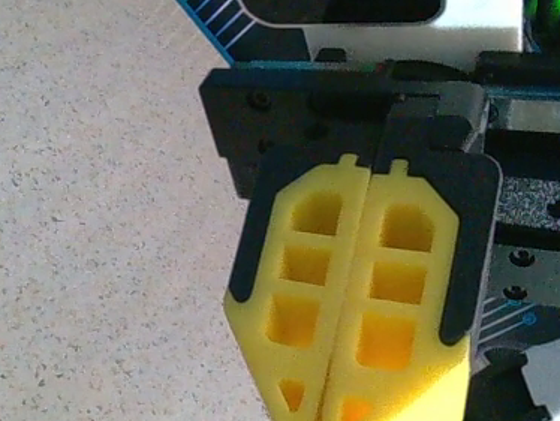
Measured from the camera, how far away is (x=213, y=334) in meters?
0.422

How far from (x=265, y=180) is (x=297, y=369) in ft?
0.139

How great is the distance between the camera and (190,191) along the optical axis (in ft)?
1.645

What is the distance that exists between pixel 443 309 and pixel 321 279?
1.05 inches

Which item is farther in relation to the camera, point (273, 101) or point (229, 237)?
point (229, 237)

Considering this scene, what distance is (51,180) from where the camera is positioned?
0.383 metres

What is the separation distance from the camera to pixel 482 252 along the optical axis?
0.362ft

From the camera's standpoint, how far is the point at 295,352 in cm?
11.2

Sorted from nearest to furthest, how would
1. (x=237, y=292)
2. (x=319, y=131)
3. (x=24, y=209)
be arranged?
(x=237, y=292) → (x=319, y=131) → (x=24, y=209)

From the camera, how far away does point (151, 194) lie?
1.504ft

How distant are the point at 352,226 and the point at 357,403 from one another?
35 millimetres

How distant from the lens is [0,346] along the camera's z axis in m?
0.291

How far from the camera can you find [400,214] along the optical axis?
0.394ft

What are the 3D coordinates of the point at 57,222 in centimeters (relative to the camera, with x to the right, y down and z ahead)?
(-14.1, 0.8, 36.7)

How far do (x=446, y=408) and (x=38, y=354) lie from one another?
256 mm

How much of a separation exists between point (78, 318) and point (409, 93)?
268 mm

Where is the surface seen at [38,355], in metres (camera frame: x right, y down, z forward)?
(-0.130, 0.078, 0.304)

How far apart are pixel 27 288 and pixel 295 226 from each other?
0.248 meters

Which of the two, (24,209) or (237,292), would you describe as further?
(24,209)

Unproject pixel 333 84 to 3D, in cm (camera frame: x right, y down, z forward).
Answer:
(1.2, -2.9, 14.0)

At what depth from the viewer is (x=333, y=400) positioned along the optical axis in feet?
0.347

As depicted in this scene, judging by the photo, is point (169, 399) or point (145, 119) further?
point (145, 119)

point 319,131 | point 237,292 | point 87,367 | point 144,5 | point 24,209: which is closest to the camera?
point 237,292
